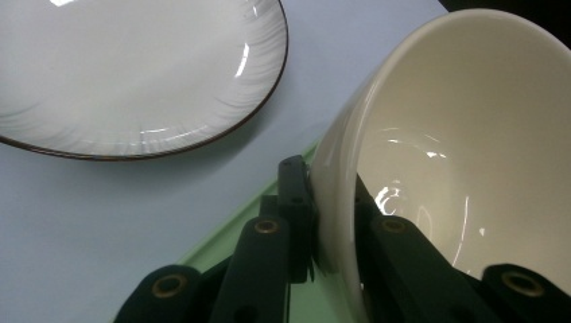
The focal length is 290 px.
Please determine how far apart the spot at x=115, y=291 and the spot at x=183, y=123 are. Give it in cm. About 8.8 cm
The spot at x=140, y=272 or the spot at x=294, y=90, which one's closer? The spot at x=140, y=272
Say whether the spot at x=115, y=291 sits closer to the lens than the spot at x=462, y=37 does. True or false? False
Which sits in front relative to the camera, the spot at x=305, y=147 or the spot at x=183, y=123? The spot at x=183, y=123
how far between the spot at x=140, y=272 and the spot at x=294, y=90
Give it in cm. About 14.5 cm
How far does the spot at x=416, y=207 lie from the point of view of this shot? Give it in cm. About 13.0 cm
